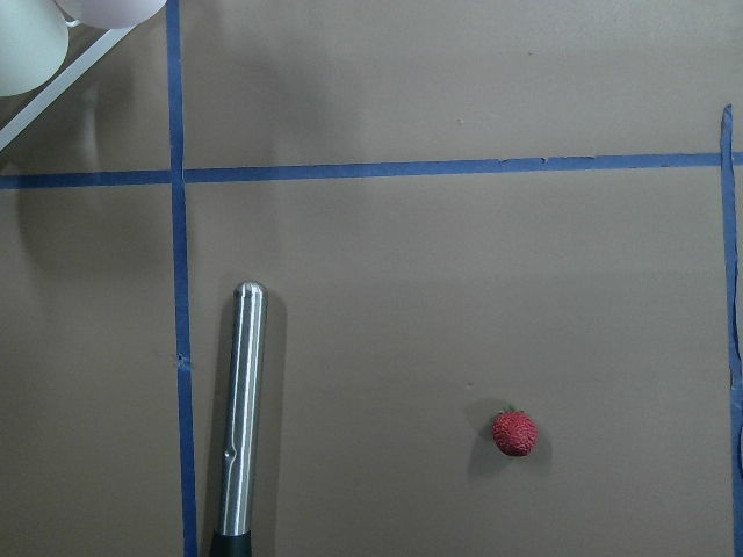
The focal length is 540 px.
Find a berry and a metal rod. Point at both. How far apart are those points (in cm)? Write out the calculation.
Berry: pixel (514, 429), depth: about 36.4 cm
Metal rod: pixel (238, 457), depth: about 36.8 cm
Gap in the image plane: about 18.8 cm
Depth gap = 36.8 - 36.4 = 0.4 cm
Total distance = sqrt(gap in the image plane^2 + depth gap^2) = sqrt(18.8^2 + 0.4^2) = 18.8 cm
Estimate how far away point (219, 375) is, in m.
0.388
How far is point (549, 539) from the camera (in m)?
0.389
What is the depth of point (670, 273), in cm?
39.0
